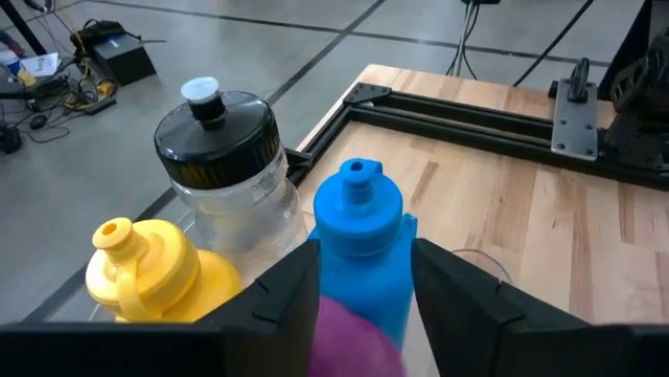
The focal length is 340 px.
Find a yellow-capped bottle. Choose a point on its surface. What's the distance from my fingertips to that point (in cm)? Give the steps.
Where the fingertips would meet: at (368, 251), depth ≈ 11.0 cm
Yellow-capped bottle: at (141, 272), depth ≈ 15.1 cm
Forward = object depth - fingertip depth = 15.1 - 11.0 = 4.1 cm
Right of the fingertips ≈ -9.8 cm
Down from the fingertips ≈ 1.7 cm
Distance = √(forward² + right² + down²) = √(4.1² + (-9.8)² + 1.7²) = 10.8 cm
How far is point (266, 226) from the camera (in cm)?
21.6
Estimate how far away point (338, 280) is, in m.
0.19
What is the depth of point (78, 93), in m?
2.43
